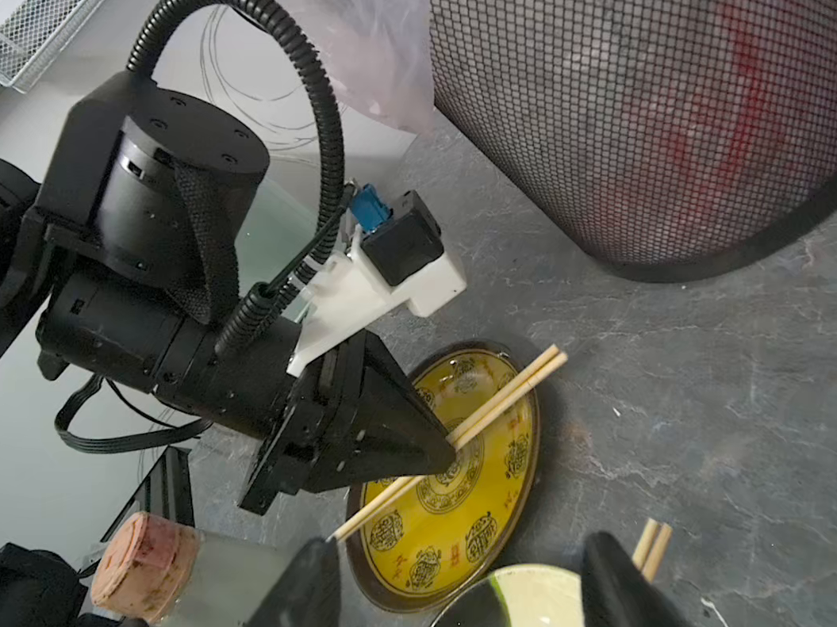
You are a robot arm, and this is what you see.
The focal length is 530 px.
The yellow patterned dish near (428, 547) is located 225 mm from the end effector's fingertips.
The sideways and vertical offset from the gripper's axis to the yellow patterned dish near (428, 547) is 18 mm to the left and 180 mm down.
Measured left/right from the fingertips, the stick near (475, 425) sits 8 mm to the right.
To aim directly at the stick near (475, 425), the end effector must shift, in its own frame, down.
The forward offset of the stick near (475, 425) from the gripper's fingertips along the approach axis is 160 mm.
